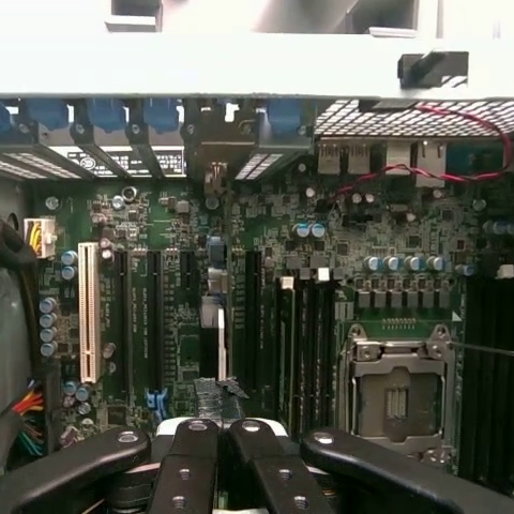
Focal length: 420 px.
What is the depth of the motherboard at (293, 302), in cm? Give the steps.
Actual size ≈ 28.9 cm
Endpoints: (40, 286), (489, 316)
Size in pixels = √((489 - 40)² + (316 - 286)²) = 450 px
Depth = focal length × actual size / size in pixels = 420 × 28.9 / 450 = 27.0 cm
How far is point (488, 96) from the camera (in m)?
0.115
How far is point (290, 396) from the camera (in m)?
0.242
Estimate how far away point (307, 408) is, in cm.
27.1
